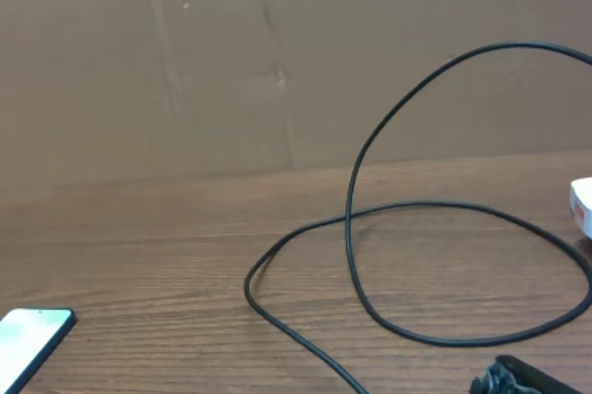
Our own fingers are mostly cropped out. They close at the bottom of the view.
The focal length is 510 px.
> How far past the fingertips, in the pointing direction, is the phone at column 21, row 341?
10.3 in from the fingertips.
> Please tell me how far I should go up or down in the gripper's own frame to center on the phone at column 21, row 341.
It's 8.6 in down.
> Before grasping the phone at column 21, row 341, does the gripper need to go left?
yep
